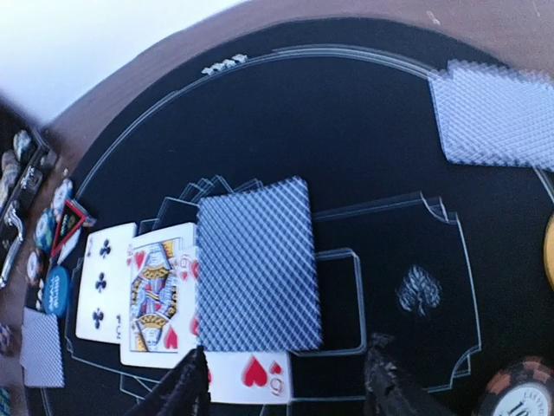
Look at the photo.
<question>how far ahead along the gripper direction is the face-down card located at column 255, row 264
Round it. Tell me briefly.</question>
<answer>The face-down card located at column 255, row 264: 2 inches.</answer>
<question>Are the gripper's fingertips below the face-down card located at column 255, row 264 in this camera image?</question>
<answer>Yes.</answer>
